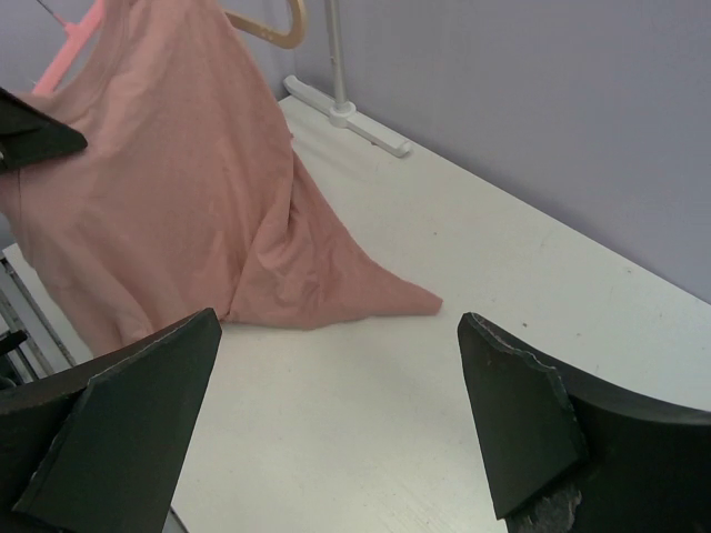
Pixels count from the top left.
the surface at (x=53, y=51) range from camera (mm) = 656
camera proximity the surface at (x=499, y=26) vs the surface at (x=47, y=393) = surface at (x=47, y=393)
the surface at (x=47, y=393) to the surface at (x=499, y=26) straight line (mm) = 723
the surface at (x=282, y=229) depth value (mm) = 614
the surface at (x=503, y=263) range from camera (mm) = 687
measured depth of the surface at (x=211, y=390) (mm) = 571
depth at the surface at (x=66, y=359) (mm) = 610
